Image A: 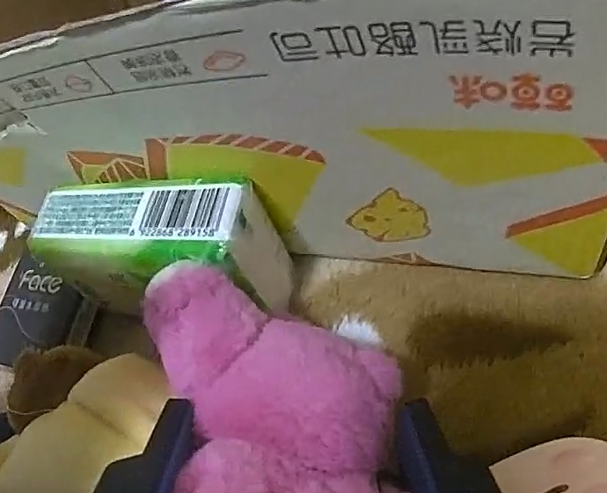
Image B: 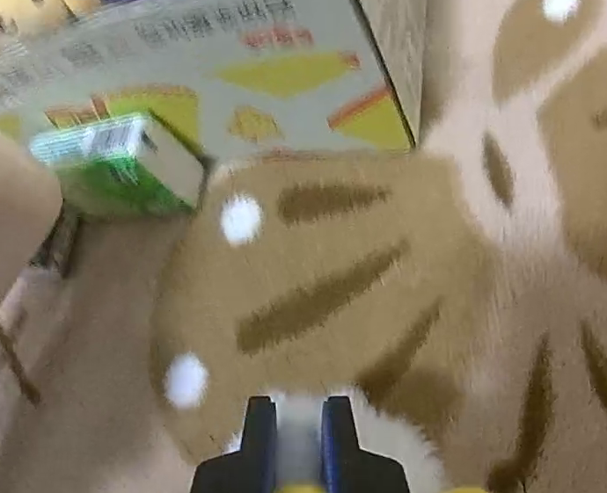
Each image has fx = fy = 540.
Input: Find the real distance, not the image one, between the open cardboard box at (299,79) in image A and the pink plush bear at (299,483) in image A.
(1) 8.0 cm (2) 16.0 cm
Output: 1
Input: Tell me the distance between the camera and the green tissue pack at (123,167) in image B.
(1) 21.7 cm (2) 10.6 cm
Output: 1
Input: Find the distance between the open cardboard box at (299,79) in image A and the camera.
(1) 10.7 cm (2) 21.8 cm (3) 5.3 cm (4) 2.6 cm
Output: 1
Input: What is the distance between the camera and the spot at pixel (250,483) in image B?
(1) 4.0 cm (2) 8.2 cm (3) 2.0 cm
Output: 2
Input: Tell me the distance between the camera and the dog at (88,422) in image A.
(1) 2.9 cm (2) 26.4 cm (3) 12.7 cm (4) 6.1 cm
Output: 3
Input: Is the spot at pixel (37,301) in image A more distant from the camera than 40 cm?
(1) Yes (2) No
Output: 2
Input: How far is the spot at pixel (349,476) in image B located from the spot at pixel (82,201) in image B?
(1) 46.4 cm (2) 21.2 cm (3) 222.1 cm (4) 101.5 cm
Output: 2
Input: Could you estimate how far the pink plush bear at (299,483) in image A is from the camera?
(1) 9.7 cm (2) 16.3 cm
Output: 1
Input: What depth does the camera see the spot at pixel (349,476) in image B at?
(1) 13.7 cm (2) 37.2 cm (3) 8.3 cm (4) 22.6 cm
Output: 3
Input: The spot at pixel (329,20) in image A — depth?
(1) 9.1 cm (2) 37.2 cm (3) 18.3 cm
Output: 1
